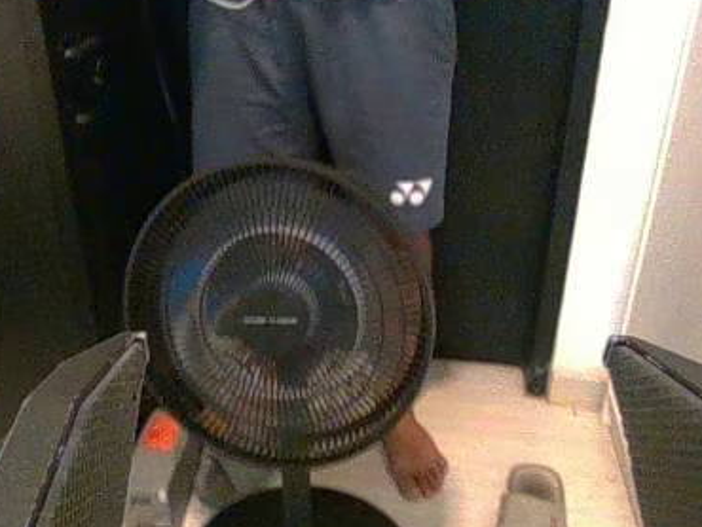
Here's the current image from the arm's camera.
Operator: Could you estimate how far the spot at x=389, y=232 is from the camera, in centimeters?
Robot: 75.9 centimeters
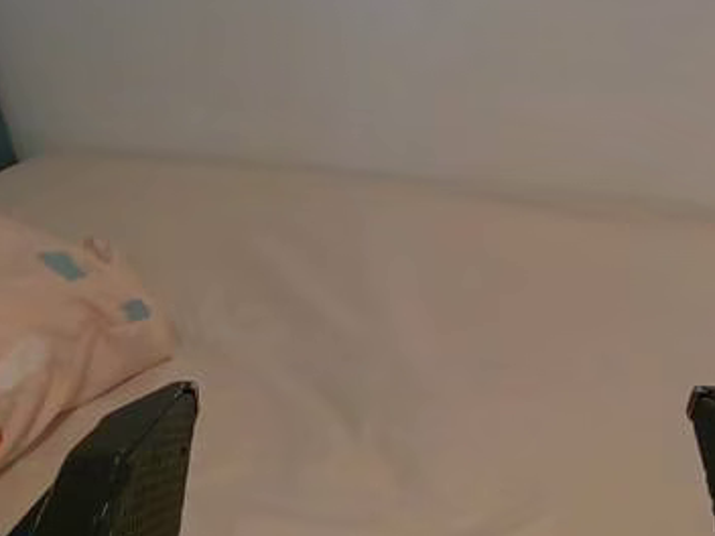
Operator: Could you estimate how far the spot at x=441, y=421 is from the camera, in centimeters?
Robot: 59.2 centimeters
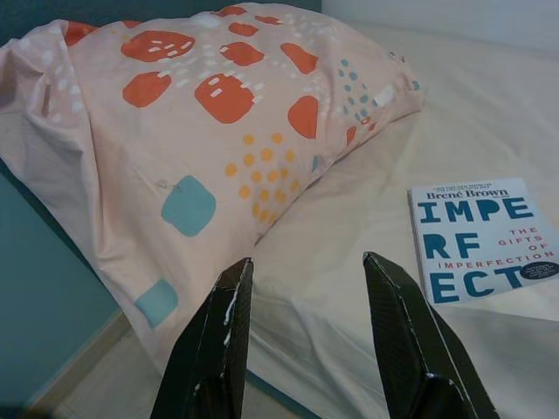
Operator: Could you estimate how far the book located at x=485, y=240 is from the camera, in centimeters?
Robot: 40.4 centimeters
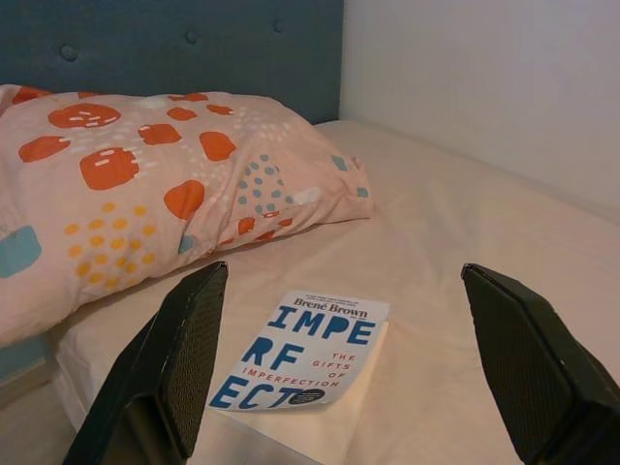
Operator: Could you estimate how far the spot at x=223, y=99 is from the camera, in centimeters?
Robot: 71.1 centimeters
